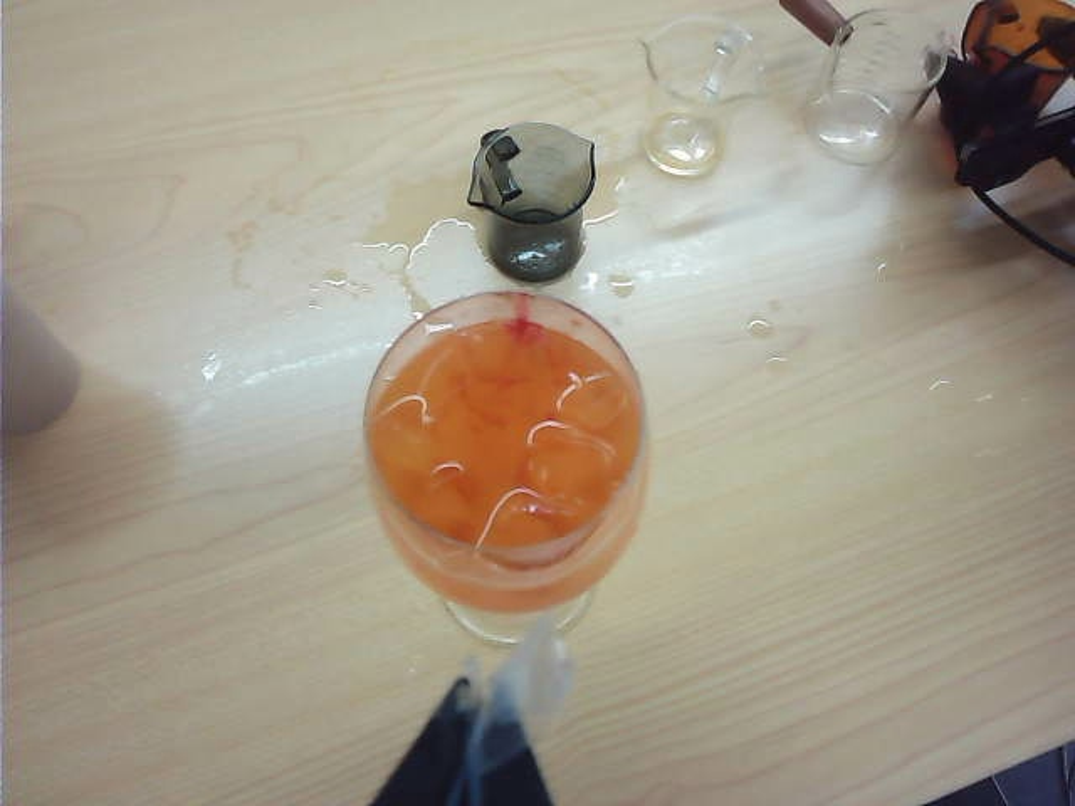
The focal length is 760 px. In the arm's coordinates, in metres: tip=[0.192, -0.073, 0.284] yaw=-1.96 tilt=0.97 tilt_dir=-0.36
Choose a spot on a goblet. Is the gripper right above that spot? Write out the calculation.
Goblet: at (504, 445)
Where the gripper would land: (545, 765)
Error right in the image ≈ -0.006 m
Error up in the image ≈ 0.068 m
Image right, in the arm's axes = (cos(yaw), sin(yaw)) = (cos(-1.96), sin(-1.96)) = (-0.379, -0.925)
Image up, in the arm's axes = (-sin(yaw), cos(yaw)) = (0.925, -0.379)
Move = error right · image right + error up · image up = -0.006 · (-0.379, -0.925) + 0.068 · (0.925, -0.379) = (0.065, -0.020) m
New position = tip + move = (0.192, -0.073) + (0.065, -0.020) = (0.257, -0.093) m
Length of the move = √(0.065² + (-0.020)²) = 0.068 m
Lined up (within 0.02 m)? 0.068 ≥ 0.02, so no
